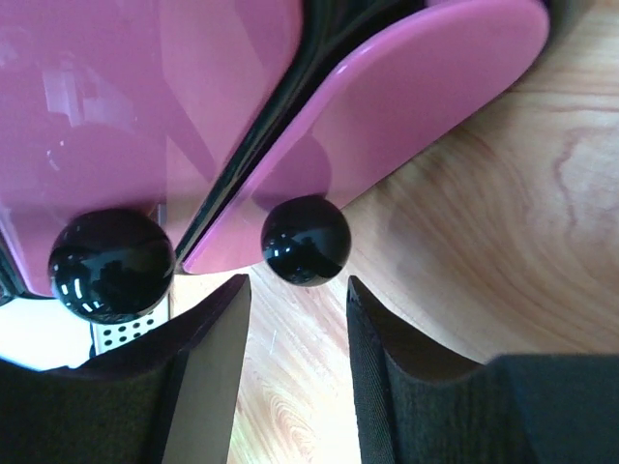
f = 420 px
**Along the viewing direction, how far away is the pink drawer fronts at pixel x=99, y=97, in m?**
0.074 meters

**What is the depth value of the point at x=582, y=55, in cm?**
9.3 centimeters

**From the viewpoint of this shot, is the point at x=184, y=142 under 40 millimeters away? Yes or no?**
no

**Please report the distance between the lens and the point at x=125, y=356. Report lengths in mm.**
77 millimeters

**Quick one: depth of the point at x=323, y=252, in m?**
0.127 meters

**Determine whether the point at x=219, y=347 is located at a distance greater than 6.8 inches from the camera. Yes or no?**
no

